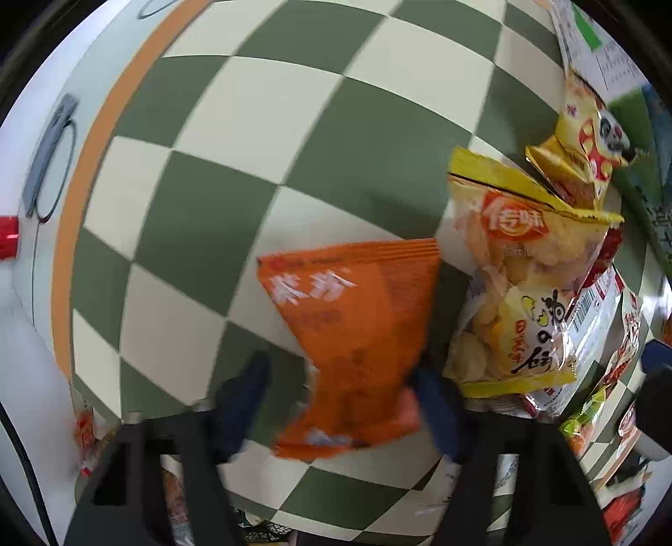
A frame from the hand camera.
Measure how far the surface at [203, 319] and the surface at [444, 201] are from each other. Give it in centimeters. They're about 13.7 cm apart.
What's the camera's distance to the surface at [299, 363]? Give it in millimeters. It's roughly 124 mm from the lens.
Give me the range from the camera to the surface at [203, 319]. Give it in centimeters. The camera is 12.4 cm from the surface at [203, 319].
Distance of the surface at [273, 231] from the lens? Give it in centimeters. 11.8 cm.
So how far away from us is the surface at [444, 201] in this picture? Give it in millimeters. The surface at [444, 201] sits about 113 mm away.
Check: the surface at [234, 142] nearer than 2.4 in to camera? nope
